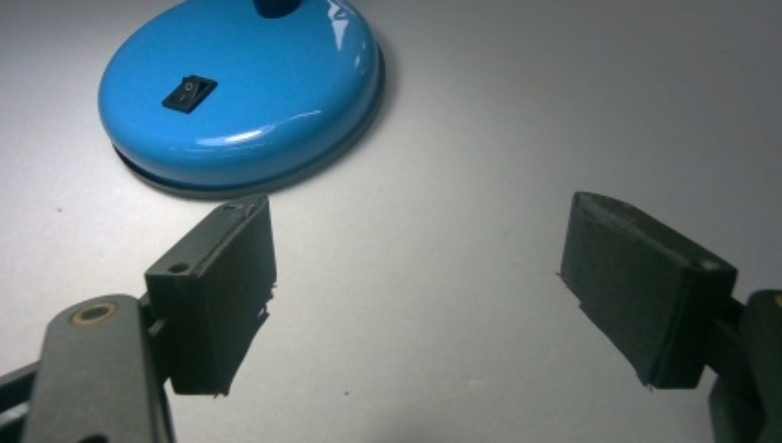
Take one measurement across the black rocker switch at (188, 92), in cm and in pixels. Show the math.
Real size ~ 2.0 cm
Edges: (173, 108), (203, 78)
Apparent size = sqrt((203 - 173)**2 + (108 - 78)**2) = 42 px
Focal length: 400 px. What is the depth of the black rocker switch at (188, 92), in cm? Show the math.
Depth = focal length * real size / apparent size = 400 * 2.0 / 42 = 19.0 cm
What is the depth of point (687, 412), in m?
0.121
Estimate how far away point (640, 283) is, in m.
0.075
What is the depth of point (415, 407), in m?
0.126
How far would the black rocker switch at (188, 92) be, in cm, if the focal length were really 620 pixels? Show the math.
Depth = focal length * real size / apparent size = 620 * 2.0 / 42 = 29.5 cm
